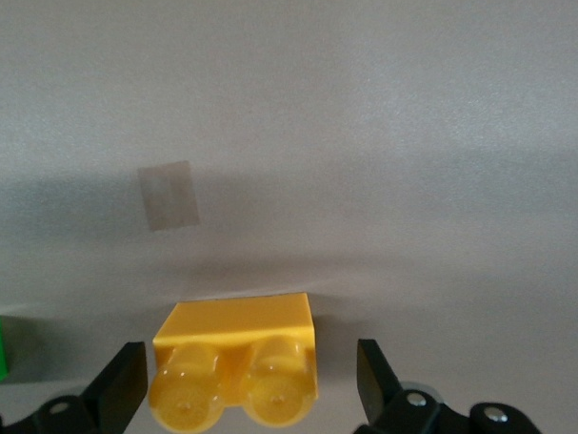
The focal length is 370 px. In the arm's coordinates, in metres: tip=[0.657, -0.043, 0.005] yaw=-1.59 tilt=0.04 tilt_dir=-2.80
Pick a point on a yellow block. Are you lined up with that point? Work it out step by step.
Yellow block: at (228, 352)
Going straight down, the gripper lands at: (253, 348)
Offset right in the image: about -0.009 m
Offset up in the image: about 0.008 m
Image right, in the arm's axes = (cos(yaw), sin(yaw)) = (cos(-1.59), sin(-1.59)) = (-0.019, -1.000)
Image up, in the arm's axes = (-sin(yaw), cos(yaw)) = (1.000, -0.019)
Move = offset right * image right + offset up * image up = -0.009 * (-0.019, -1.000) + 0.008 * (1.000, -0.019) = (0.008, 0.009) m
Goal = tip + move = (0.657, -0.043) + (0.008, 0.009) = (0.665, -0.034) m
Distance to move = sqrt(0.008^2 + 0.009^2) = 0.012 m
Lined up (within 0.02 m)? 0.012 < 0.02, so yes
